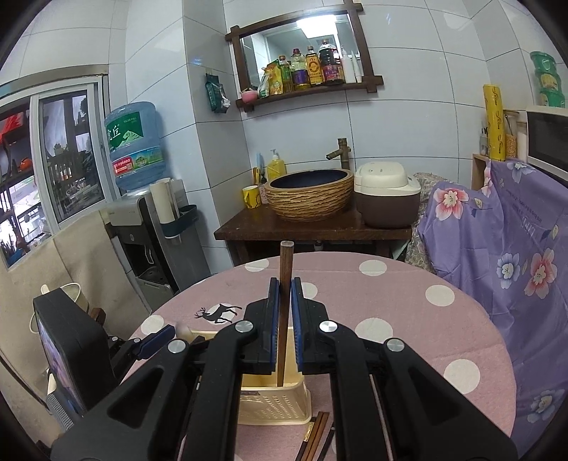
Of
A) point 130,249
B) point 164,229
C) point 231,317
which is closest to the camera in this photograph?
point 231,317

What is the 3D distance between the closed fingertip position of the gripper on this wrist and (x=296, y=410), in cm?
17.6

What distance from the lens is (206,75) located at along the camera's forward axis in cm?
80.7

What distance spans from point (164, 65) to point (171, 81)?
0.383 feet

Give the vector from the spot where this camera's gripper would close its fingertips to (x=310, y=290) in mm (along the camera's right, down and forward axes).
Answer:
(58, 106, 357)

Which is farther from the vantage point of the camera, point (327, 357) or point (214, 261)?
point (214, 261)

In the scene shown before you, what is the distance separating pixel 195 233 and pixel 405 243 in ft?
3.092

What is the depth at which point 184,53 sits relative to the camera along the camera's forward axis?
65.3 centimetres

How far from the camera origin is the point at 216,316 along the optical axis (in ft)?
1.462

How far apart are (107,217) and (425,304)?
127.0cm

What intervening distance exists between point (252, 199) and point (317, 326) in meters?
1.082

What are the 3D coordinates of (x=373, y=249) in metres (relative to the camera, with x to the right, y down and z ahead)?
(0.330, 0.078, 0.760)

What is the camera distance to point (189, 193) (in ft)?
3.159

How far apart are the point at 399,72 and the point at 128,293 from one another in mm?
1816

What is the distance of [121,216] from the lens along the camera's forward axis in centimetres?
77.1

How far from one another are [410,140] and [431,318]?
92.6 centimetres

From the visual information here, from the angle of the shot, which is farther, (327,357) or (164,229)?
(164,229)

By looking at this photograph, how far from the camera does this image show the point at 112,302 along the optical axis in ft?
2.652

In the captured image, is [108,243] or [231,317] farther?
[108,243]

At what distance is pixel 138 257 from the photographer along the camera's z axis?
2.995ft

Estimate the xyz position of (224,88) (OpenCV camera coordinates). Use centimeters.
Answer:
(-31.9, -74.2, 95.3)

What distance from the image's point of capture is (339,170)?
95.4 centimetres

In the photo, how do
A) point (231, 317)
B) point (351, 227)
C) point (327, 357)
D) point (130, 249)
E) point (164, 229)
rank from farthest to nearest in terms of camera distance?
point (130, 249) → point (164, 229) → point (351, 227) → point (231, 317) → point (327, 357)

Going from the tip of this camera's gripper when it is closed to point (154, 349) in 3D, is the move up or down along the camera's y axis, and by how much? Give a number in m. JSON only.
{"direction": "down", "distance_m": 0.085}

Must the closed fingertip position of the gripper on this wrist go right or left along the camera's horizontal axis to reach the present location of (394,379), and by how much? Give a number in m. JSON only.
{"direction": "right", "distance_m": 0.032}

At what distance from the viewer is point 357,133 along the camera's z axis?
989mm

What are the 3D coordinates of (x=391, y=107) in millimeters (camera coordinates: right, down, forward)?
(533, -603, 868)
